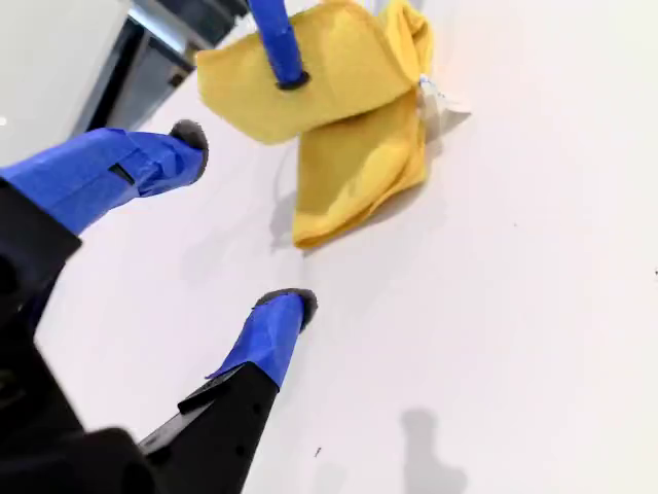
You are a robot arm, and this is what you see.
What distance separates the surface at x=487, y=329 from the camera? 0.215 metres.
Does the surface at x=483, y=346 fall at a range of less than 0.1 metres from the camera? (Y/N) N.
